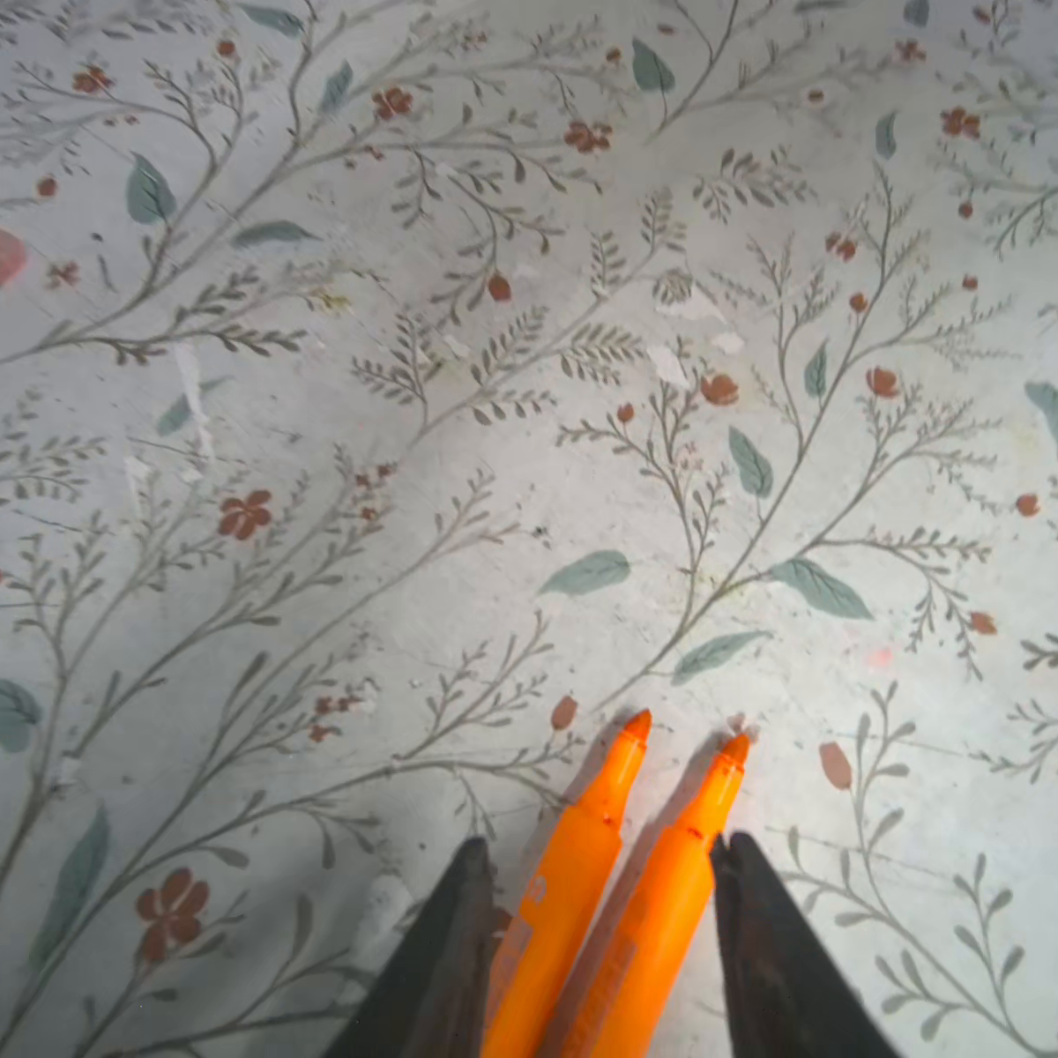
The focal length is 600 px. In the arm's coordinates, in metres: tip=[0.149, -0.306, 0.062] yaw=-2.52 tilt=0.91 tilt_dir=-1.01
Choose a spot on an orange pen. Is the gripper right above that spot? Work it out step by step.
Orange pen: pixel (570, 879)
Spot straight below the gripper: (585, 861)
Offset right in the picture ≈ -0.004 m
Offset up in the picture ≈ -0.003 m
Picture right, in the arm's axes = (cos(yaw), sin(yaw)) = (cos(-2.52), sin(-2.52)) = (-0.813, -0.582)
Picture up, in the arm's axes = (-sin(yaw), cos(yaw)) = (0.582, -0.813)
Move = offset right · picture right + offset up · picture up = -0.004 · (-0.813, -0.582) + (-0.003) · (0.582, -0.813) = (0.002, 0.005) m
Goal = tip + move = (0.149, -0.306) + (0.002, 0.005) = (0.151, -0.301) m
Length of the move = √(0.002² + 0.005²) = 0.005 m
Lined up (within 0.02 m)? 0.005 < 0.02, so yes
